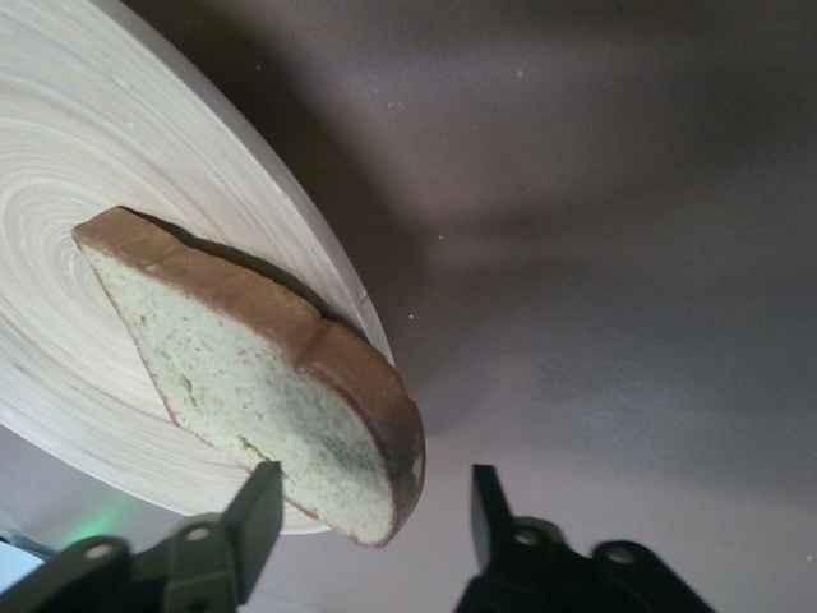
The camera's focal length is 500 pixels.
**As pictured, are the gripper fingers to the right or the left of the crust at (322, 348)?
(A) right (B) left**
A

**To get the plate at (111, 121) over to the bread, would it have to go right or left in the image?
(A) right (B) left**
A

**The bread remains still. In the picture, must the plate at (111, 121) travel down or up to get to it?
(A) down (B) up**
A

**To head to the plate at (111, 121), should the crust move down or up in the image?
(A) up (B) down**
A

